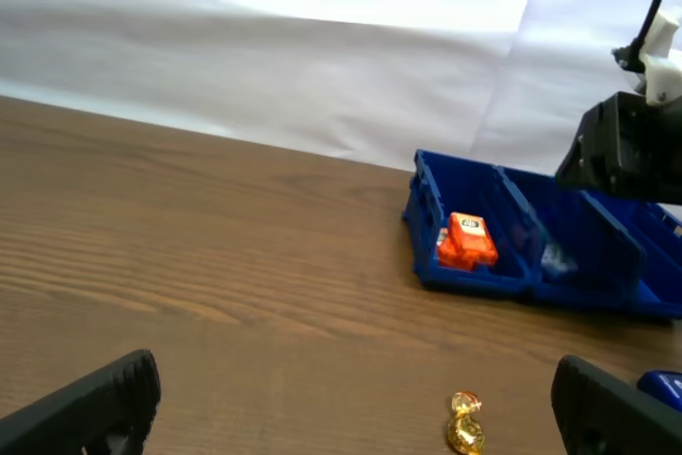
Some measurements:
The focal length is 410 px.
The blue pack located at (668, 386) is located thirty-four centimetres from the end effector's fingertips.
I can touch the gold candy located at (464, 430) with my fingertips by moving seven centimetres to the right, sixteen centimetres down and eleven centimetres forward.
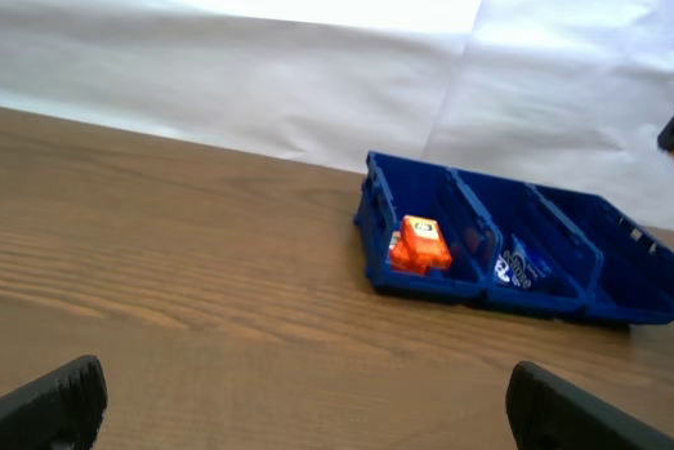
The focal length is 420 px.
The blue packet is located forty-two centimetres from the end effector's fingertips.
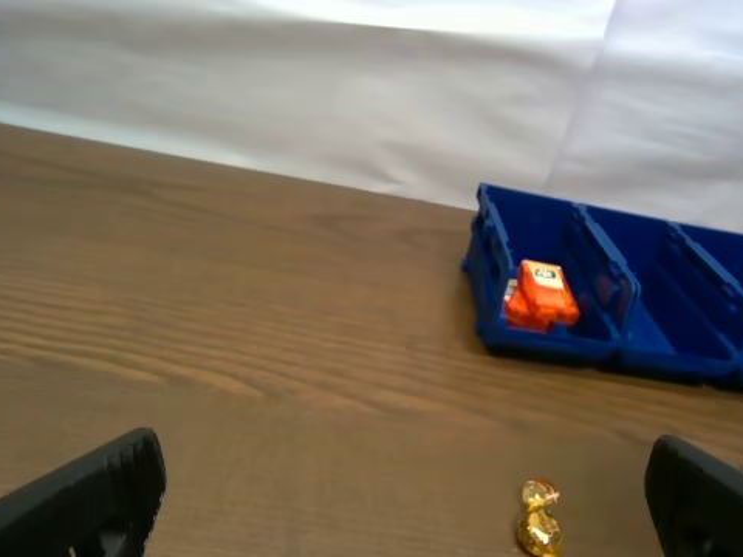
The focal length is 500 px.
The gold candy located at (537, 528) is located twenty centimetres from the end effector's fingertips.
